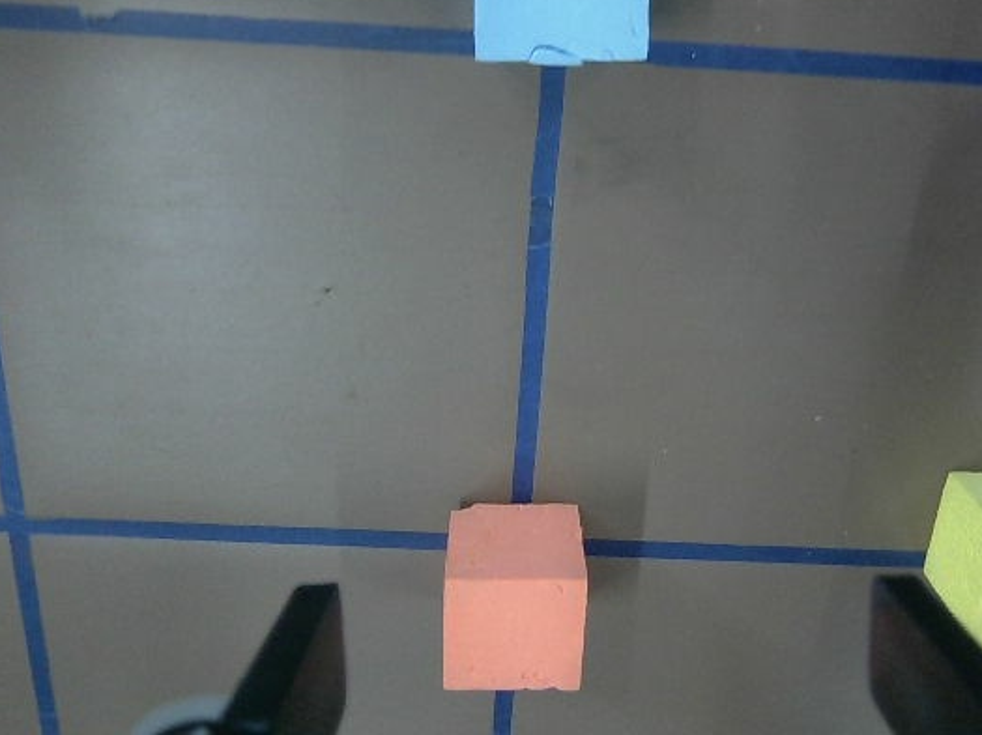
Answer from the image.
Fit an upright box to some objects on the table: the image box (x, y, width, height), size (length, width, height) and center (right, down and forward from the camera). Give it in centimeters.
- orange foam cube: [443, 505, 144, 185], [6.0, 5.8, 6.1], [1.2, 10.1, 41.5] cm

